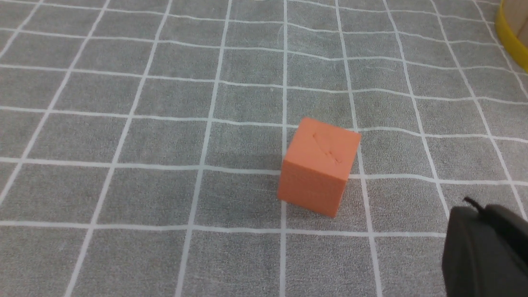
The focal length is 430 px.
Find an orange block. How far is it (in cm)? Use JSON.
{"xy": [322, 150], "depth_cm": 23.1}
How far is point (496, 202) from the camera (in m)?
0.266
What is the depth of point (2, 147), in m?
0.245
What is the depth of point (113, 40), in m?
0.322
